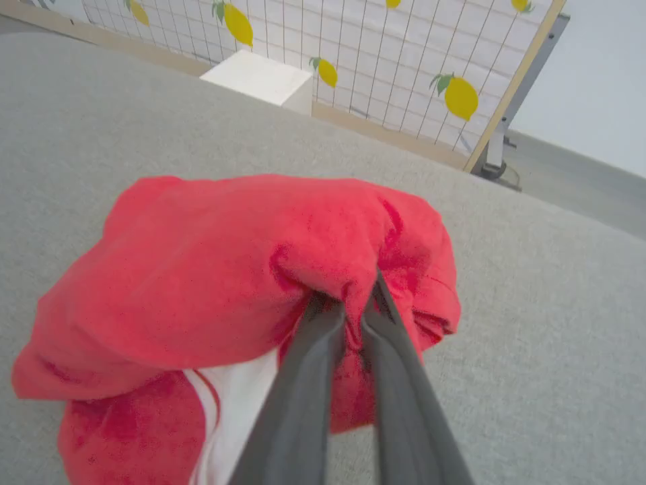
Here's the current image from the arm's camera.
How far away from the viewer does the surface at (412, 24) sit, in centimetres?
66.0 centimetres

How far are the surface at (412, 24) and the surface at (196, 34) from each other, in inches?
23.2 inches

